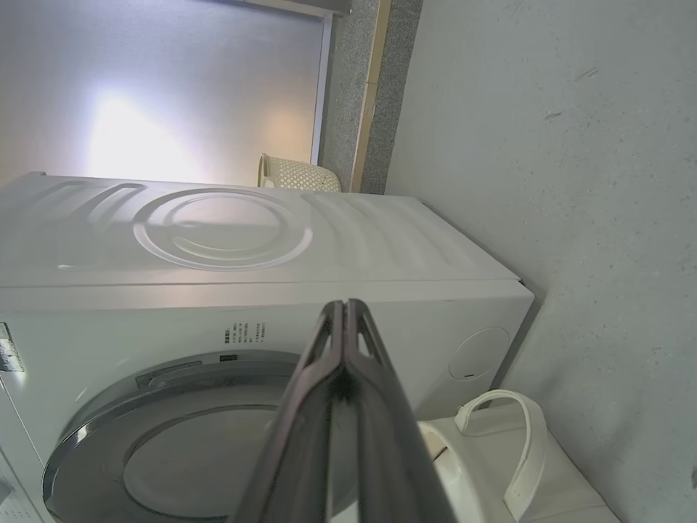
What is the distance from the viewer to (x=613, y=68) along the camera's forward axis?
477mm

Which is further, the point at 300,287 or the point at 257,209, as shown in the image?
the point at 257,209

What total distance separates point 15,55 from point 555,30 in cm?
135.6

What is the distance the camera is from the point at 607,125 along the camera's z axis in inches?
19.11

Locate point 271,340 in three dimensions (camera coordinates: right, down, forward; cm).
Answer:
(-9.7, 9.8, 44.5)

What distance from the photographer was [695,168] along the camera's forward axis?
384 millimetres

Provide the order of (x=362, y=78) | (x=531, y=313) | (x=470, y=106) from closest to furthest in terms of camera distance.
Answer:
(x=531, y=313)
(x=470, y=106)
(x=362, y=78)

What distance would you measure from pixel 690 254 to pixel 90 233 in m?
0.73

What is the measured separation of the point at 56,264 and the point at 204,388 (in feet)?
0.74

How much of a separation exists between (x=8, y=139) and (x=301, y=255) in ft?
3.78

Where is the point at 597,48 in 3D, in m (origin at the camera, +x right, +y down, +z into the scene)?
(0.356, -0.306, 0.499)

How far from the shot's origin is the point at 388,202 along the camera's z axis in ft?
2.75

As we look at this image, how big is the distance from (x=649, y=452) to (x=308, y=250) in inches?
20.10

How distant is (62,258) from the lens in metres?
0.41

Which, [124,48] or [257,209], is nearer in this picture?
[257,209]

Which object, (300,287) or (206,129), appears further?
(206,129)

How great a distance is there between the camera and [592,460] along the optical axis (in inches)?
19.16

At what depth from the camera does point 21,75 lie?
0.98 m

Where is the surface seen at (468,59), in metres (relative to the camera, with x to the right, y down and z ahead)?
(0.262, -0.443, 0.774)

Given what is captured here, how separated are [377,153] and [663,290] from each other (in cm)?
82.5

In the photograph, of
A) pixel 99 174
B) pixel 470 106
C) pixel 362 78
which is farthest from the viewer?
pixel 99 174

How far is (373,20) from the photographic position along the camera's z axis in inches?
37.57

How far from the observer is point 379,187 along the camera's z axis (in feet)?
3.76
